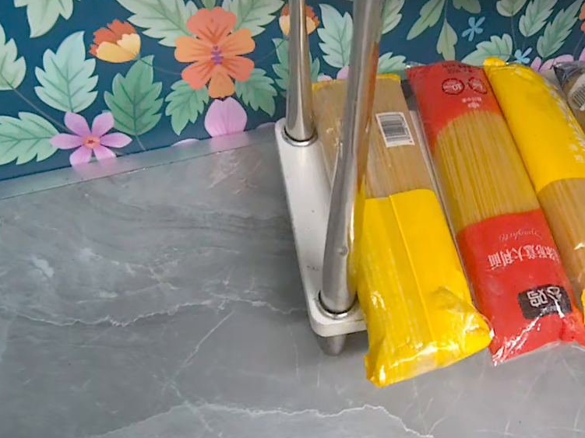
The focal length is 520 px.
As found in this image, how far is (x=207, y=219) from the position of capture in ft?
1.646

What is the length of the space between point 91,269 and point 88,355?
73 millimetres

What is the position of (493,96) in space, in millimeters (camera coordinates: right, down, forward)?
(186, -107, 468)

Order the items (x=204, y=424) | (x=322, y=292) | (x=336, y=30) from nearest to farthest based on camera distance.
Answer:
(x=322, y=292), (x=204, y=424), (x=336, y=30)

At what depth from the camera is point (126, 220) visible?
501 mm

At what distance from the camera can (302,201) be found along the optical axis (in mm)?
429

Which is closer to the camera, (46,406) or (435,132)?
(46,406)

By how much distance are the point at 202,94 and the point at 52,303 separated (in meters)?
0.221

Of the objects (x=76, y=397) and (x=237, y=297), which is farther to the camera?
(x=237, y=297)

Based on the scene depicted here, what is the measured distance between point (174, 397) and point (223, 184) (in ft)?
0.641

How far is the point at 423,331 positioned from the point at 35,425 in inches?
10.68

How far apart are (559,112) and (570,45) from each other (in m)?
0.276

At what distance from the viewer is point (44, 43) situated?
479 mm

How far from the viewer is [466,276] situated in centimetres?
36.6

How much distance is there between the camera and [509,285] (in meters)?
0.343

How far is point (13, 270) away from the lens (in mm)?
473

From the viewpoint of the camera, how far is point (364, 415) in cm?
39.0

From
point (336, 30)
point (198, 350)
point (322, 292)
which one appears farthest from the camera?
point (336, 30)

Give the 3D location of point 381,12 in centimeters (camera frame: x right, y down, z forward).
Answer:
(3.5, -7.3, 20.4)

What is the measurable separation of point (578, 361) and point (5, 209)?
50.3cm

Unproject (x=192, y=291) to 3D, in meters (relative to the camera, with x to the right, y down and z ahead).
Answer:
(-0.077, 0.058, 0.458)

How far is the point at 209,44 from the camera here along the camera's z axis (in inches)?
20.35

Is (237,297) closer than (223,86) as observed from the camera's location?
Yes
